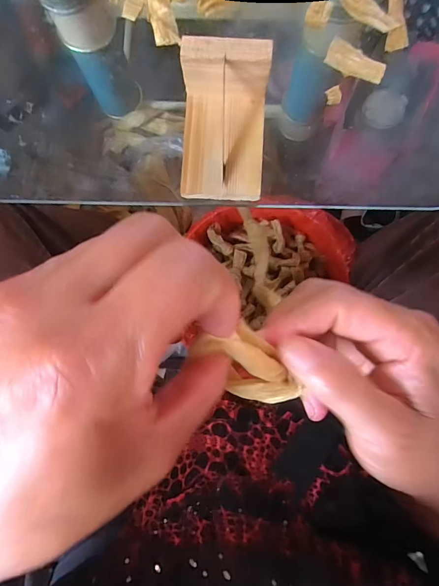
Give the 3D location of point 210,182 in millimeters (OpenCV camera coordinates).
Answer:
(-8, -102, 351)

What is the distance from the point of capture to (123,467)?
0.11 meters

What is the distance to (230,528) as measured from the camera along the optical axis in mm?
200

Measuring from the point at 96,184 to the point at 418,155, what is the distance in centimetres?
30.7

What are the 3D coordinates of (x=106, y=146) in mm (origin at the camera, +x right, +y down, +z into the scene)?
(-225, -291, 755)

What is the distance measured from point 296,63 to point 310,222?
29.7 cm

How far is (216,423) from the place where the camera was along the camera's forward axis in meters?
0.34

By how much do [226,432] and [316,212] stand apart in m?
0.35

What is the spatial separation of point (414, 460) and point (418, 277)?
8.74 inches

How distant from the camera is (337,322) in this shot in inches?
6.47

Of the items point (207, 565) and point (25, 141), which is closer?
point (207, 565)

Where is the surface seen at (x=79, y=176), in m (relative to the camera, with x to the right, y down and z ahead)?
(-0.135, -0.112, 0.365)

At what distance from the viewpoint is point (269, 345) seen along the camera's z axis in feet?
0.54

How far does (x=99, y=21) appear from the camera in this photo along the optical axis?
49.8 centimetres

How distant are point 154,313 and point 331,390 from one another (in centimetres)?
9.5

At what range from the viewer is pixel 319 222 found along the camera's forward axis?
55.0cm

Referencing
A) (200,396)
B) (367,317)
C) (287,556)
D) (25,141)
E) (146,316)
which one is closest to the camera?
(146,316)

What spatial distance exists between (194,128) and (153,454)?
0.31 metres

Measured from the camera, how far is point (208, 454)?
0.30m

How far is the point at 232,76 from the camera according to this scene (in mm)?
324

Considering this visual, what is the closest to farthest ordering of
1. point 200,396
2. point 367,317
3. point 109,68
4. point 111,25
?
point 200,396 → point 367,317 → point 111,25 → point 109,68

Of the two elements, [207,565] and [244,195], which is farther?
[244,195]

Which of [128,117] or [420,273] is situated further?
[128,117]
